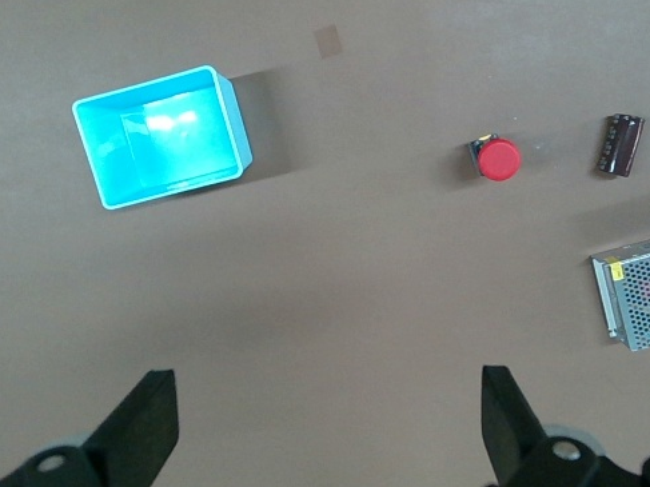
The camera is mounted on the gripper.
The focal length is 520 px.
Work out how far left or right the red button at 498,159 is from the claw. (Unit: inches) 5.2 inches right
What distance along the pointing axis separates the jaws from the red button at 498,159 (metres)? 0.313 metres
